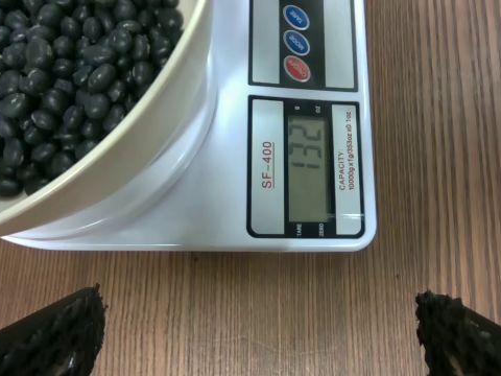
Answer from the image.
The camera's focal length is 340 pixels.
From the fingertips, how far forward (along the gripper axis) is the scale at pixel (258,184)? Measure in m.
about 0.071 m

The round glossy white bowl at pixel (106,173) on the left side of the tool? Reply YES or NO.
YES

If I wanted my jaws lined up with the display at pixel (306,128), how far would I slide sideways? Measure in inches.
0.7 in to the right

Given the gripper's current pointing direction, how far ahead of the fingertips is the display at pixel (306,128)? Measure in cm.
about 9.0 cm

